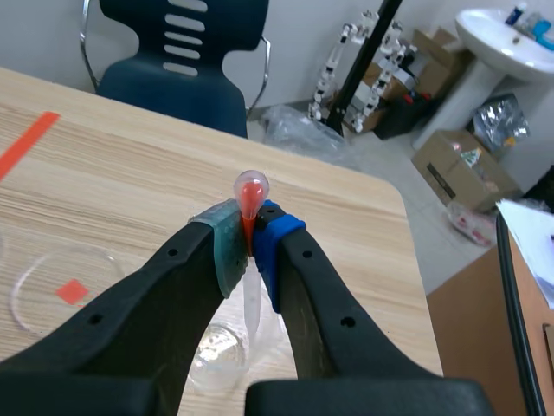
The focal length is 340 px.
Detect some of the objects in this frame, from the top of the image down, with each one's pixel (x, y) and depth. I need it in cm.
- white sink: [485, 33]; 159.8 cm
- cardboard box: [443, 67]; 187.2 cm
- dark blue chair: [176, 70]; 110.0 cm
- clear plastic bag: [500, 123]; 183.8 cm
- clear plastic bag: [288, 129]; 163.6 cm
- cardboard box: [439, 160]; 183.8 cm
- clear plastic bag: [480, 229]; 170.1 cm
- white paper sheet: [532, 230]; 67.5 cm
- clear petri dish: [56, 286]; 31.8 cm
- clear plastic cup: [231, 313]; 35.5 cm

